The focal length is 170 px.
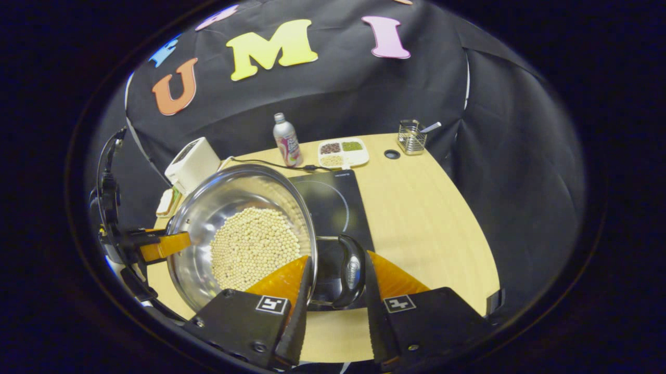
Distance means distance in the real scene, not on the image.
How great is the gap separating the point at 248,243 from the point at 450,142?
103.6cm

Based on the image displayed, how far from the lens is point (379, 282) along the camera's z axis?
89 millimetres

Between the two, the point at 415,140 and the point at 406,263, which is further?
the point at 415,140

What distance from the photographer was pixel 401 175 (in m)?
0.439

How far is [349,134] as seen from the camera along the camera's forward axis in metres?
0.700

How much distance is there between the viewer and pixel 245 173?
214 millimetres

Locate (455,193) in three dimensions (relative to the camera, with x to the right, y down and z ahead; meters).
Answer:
(0.339, 0.007, 0.376)

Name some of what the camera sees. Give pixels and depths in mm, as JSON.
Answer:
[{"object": "induction cooktop", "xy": [333, 208], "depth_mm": 337}]

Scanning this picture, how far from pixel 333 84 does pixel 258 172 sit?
531mm

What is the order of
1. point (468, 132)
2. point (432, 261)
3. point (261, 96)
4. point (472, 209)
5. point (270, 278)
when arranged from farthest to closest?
1. point (472, 209)
2. point (468, 132)
3. point (261, 96)
4. point (432, 261)
5. point (270, 278)

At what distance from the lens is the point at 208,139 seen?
58.4 centimetres

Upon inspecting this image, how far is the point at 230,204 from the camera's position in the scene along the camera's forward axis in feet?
0.761

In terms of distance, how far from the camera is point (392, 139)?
560 millimetres

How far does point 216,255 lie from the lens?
19.6cm

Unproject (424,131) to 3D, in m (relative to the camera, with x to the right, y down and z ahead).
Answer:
(0.272, -0.205, 0.414)

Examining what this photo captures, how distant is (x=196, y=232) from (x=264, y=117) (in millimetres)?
573

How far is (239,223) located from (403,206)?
0.344m

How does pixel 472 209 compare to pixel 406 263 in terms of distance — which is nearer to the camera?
pixel 406 263
